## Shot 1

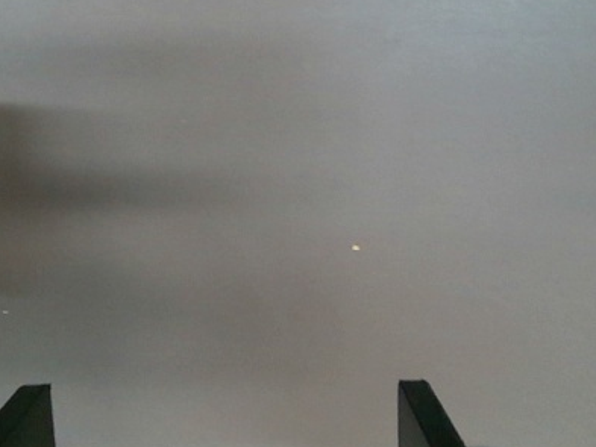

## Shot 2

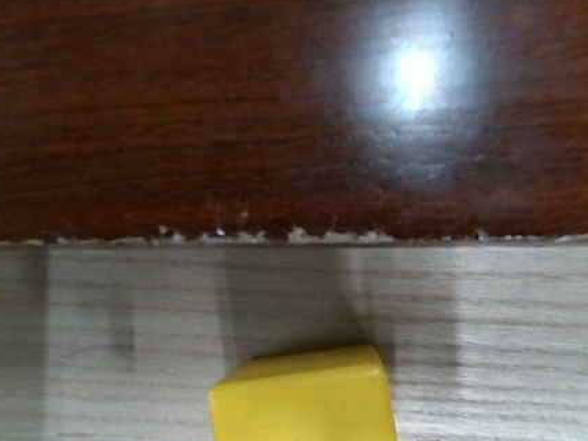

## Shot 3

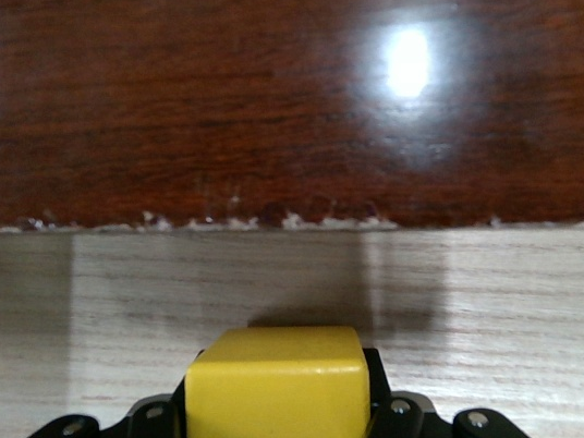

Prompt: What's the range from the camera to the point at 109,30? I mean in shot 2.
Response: roughly 11.9 centimetres

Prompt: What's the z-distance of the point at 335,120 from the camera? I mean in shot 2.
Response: roughly 11.1 centimetres

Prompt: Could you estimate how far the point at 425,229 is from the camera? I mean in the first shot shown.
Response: roughly 48.2 centimetres

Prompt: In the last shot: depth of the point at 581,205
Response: roughly 7.2 centimetres

